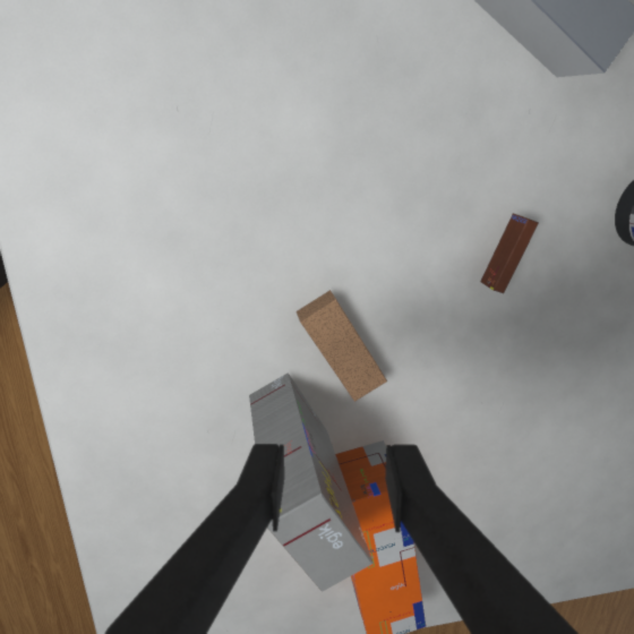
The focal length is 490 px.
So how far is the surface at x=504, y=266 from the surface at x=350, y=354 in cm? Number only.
12.7
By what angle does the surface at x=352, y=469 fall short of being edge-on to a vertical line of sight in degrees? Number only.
0
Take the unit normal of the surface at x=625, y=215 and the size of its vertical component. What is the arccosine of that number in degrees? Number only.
89
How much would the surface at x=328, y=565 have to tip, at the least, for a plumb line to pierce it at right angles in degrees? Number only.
0
